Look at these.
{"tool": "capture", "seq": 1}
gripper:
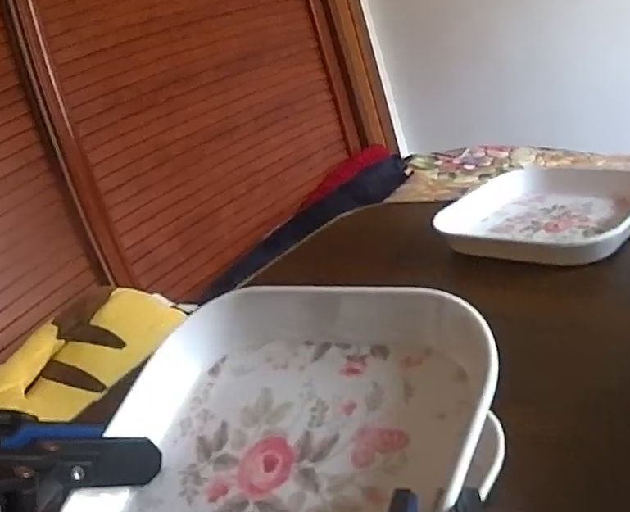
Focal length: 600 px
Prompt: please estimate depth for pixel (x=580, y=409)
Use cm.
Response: 22.4

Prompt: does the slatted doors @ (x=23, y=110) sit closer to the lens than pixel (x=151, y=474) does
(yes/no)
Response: no

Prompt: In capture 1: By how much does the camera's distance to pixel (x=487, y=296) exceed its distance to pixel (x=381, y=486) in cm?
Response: 19.6

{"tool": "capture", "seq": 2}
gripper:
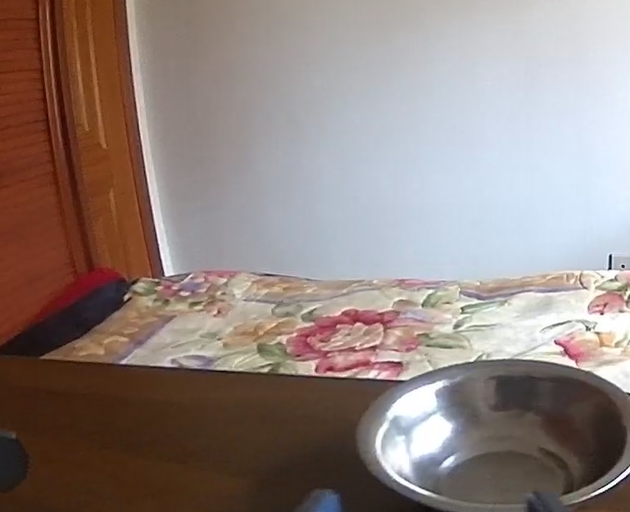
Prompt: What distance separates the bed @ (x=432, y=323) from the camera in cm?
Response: 117.0

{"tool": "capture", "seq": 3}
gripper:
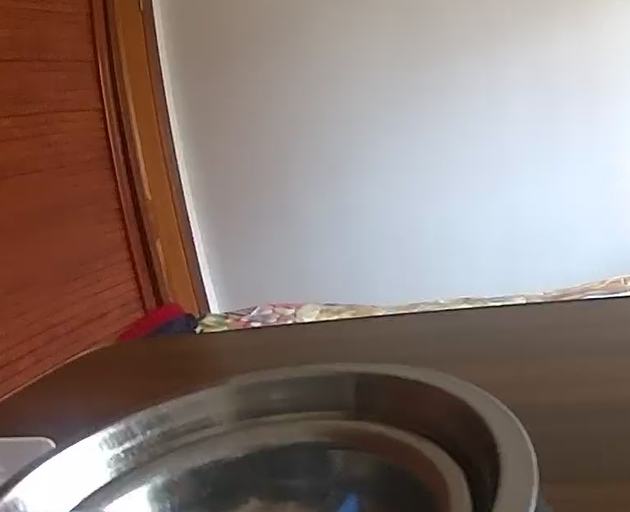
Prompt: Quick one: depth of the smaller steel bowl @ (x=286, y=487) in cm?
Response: 17.5

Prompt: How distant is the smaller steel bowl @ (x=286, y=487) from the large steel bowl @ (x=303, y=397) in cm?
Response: 2.8

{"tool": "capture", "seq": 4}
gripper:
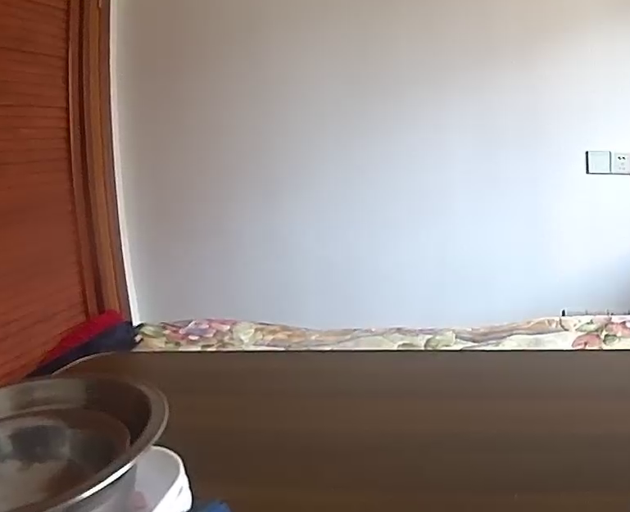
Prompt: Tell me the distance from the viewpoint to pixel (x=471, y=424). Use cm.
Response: 37.6

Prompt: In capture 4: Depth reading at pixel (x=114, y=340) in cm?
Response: 141.1

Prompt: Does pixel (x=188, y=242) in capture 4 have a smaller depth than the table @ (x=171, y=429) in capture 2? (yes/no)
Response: no

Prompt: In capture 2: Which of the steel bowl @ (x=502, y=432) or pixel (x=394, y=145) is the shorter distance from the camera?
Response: steel bowl @ (x=502, y=432)

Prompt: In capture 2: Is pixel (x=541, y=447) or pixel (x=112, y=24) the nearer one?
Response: pixel (x=541, y=447)

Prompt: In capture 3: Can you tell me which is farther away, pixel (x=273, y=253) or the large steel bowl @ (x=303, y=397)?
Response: pixel (x=273, y=253)

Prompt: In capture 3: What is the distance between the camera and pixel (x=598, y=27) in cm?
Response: 181.0

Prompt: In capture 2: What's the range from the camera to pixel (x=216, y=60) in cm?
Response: 226.6

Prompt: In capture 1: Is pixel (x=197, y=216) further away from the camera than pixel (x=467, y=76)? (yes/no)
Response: no

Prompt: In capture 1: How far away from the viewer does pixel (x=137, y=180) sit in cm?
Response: 98.3

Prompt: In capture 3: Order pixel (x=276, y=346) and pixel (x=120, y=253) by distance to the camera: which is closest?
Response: pixel (x=276, y=346)

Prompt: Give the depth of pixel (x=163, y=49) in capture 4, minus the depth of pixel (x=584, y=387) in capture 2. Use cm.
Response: 213.9

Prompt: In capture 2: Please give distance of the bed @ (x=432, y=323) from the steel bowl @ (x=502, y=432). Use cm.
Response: 89.6

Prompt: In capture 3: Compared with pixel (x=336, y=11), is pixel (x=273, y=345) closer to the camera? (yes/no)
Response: yes

